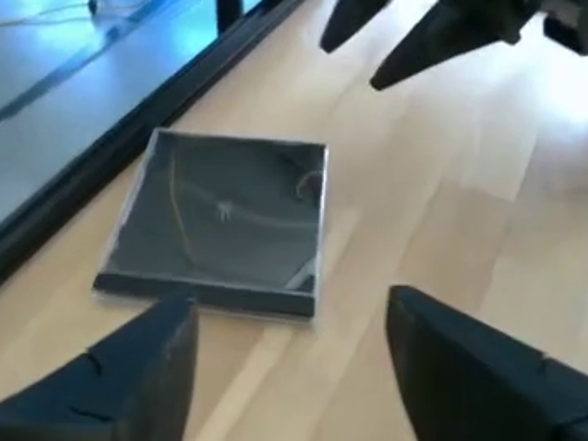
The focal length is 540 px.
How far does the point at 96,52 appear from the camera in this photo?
7.186 feet

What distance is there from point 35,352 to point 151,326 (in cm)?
21.9

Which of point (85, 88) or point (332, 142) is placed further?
point (85, 88)

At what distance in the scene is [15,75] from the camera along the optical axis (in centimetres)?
204.3

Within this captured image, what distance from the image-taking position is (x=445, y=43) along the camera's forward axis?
12.06 inches

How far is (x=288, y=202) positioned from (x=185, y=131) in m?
0.106

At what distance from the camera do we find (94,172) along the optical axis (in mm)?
343

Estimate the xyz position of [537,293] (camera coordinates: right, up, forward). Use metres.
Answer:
(0.134, -0.041, 0.315)

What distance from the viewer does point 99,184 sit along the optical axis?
0.346 metres

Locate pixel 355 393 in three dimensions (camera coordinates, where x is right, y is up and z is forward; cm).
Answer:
(2.9, -8.4, 26.5)

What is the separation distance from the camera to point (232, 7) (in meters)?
0.531

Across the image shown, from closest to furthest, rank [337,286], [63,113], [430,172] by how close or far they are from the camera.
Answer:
[337,286] → [430,172] → [63,113]

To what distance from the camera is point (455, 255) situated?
0.330m

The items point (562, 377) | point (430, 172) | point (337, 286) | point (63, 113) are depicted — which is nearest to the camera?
point (562, 377)

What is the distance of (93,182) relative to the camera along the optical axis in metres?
0.342

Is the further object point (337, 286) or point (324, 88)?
point (324, 88)

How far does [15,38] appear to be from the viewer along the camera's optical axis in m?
2.238

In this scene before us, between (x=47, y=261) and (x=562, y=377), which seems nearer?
(x=562, y=377)

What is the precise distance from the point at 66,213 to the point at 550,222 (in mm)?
304

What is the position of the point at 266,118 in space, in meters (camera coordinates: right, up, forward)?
(-0.022, 0.079, 0.411)

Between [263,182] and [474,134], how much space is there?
166mm

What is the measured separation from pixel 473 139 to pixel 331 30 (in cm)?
14.2

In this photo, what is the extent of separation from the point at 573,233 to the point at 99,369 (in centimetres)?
34.1
